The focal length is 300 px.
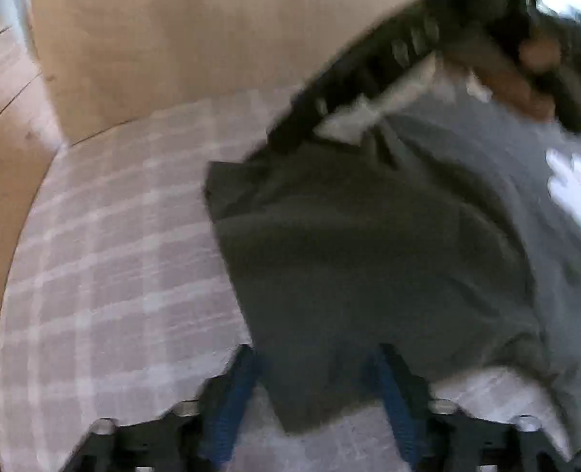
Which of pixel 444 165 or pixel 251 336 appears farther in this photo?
pixel 444 165

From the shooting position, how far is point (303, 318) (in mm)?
153

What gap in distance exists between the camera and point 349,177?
20.6 centimetres

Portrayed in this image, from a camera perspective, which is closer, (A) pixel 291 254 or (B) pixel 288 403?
(B) pixel 288 403

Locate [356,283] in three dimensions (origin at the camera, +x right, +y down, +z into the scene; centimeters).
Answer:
(3.7, 2.6, 16.3)

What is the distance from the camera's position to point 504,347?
131mm

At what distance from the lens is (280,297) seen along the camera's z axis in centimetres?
16.2

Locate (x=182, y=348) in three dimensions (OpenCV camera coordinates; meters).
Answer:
(-0.061, 0.060, 0.149)

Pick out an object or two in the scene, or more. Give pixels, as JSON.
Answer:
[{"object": "grey sweatshirt", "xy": [556, 332]}, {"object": "checked cloth", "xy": [118, 284]}]

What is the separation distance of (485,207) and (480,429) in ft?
0.575

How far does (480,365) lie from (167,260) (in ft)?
0.669

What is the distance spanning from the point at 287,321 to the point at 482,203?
0.166 metres

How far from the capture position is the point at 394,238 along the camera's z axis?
0.577 feet

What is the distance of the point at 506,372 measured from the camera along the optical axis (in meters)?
0.128

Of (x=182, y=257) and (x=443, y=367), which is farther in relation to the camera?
(x=182, y=257)

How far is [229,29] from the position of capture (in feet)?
0.844

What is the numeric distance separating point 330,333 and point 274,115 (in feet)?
0.731

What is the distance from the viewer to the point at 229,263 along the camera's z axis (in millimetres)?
178
